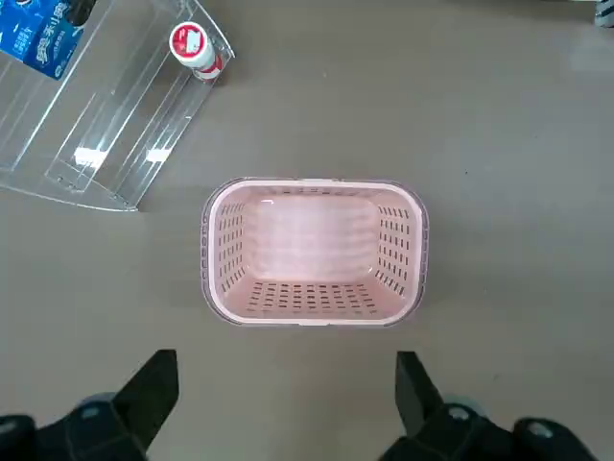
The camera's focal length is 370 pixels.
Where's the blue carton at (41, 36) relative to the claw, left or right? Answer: The blue carton at (41, 36)? left.
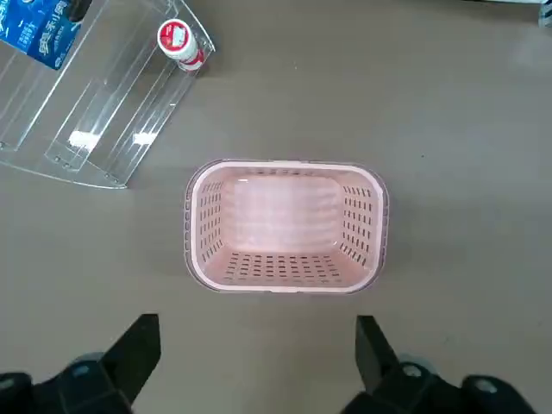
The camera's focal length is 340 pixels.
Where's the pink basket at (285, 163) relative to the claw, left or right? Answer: The pink basket at (285, 163)? right.
